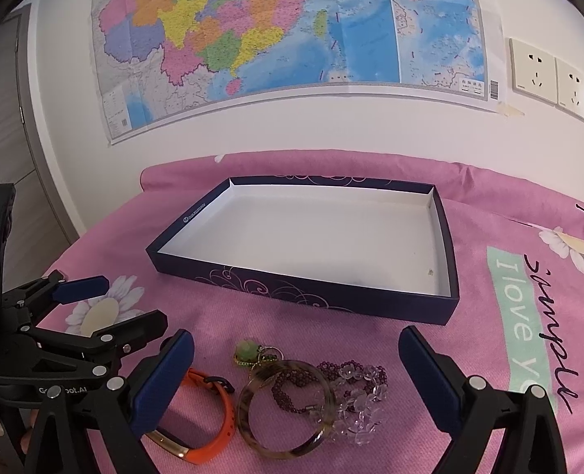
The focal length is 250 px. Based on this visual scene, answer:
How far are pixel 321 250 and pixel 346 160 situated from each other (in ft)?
0.632

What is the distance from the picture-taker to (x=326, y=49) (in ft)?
0.984

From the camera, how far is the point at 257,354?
158 mm

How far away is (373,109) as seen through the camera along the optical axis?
0.331 m

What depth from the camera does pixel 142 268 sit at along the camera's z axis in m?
0.272

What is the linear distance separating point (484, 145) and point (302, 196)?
29.5 centimetres

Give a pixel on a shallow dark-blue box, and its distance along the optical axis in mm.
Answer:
(293, 288), 187 mm

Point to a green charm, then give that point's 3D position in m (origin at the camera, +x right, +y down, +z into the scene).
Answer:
(248, 350), at (-0.030, 0.078, 0.158)

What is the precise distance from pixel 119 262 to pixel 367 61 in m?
0.454

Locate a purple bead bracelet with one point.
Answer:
(279, 395)

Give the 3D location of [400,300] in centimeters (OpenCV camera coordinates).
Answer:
(7.4, 4.2, 15.6)

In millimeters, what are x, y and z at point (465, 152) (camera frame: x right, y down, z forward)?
(261, -136, 301)

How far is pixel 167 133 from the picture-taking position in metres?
0.503

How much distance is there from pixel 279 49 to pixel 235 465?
0.489 metres

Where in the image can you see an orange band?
(215, 419)

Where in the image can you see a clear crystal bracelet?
(358, 407)

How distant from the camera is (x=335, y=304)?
0.182 metres

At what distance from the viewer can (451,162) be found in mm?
320

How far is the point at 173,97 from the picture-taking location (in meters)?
0.442

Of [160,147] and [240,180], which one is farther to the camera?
[160,147]

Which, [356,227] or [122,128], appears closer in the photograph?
[356,227]
